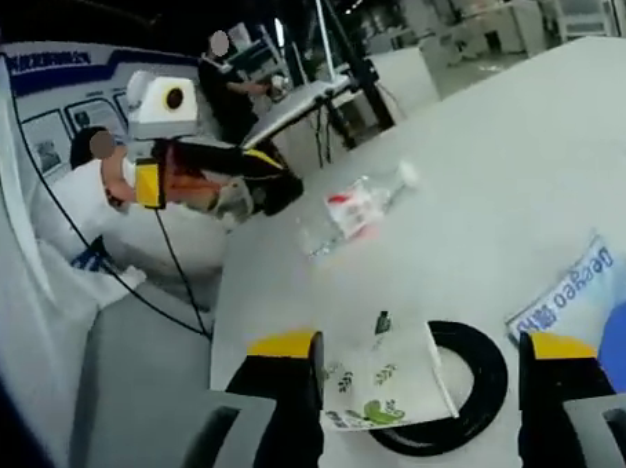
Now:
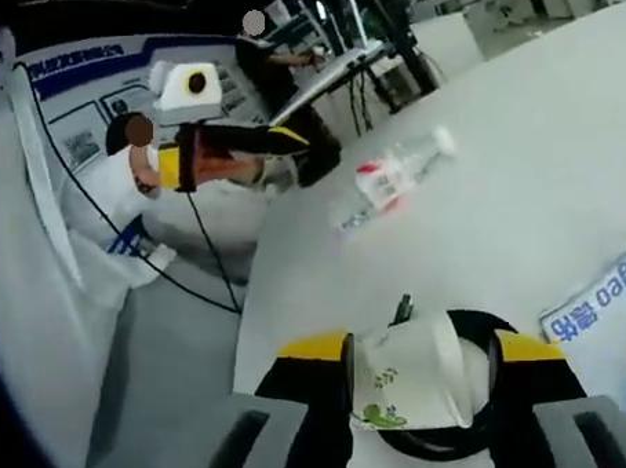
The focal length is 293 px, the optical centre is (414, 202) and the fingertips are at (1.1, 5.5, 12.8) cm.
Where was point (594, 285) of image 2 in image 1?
[551, 291]
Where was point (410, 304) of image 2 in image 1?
[387, 319]
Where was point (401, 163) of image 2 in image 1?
[370, 194]
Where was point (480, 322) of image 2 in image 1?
[458, 331]
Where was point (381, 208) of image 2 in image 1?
[349, 236]
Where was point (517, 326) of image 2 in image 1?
[486, 330]
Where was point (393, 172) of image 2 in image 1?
[363, 202]
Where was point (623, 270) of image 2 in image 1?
[575, 277]
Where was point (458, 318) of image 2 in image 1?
[436, 328]
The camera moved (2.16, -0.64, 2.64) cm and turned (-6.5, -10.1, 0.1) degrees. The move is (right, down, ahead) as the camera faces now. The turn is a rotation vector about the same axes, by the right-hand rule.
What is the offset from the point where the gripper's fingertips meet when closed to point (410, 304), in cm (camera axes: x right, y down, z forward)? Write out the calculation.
Match in image 1: (387, 319)
Lens distortion: small
Corrected for the turn = (387, 319) rotated by (6.5, 10.1, -0.1) degrees = (439, 282)
Parallax in x = 439 - 410 = 29 px
Pixels from centre = 439 - 414 = 25 px
Depth = (focal length * move right - pixels from centre * move ahead) / parallax = (293 * 2.16 - 25 * 2.64) / 29 = (632.88 - 66) / 29 = 566.88 / 29 = 19.5 cm
Right of the camera: about -0.3 cm
Down from the camera: about 7.2 cm
Offset = (right, down, depth) - fingertips = (-0.3, 7.2, 19.5) - (1.1, 5.5, 12.8) = (-1.4, 1.7, 6.7) cm
Between the fingers? no
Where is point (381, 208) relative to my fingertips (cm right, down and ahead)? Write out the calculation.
Match in image 1: (349, 236)
Lens distortion: too large to triangulate
Depth by eye: about 32.7 cm
Right of the camera = (x - centre x) * depth / focal length = (381 - 414) * 32.7 / 293 = -3.7 cm
Down from the camera = (y - centre y) * depth / focal length = (208 - 202) * 32.7 / 293 = 0.7 cm
Offset = (right, down, depth) - fingertips = (-3.7, 0.7, 32.7) - (1.1, 5.5, 12.8) = (-4.8, -4.8, 19.9) cm
Between the fingers? no
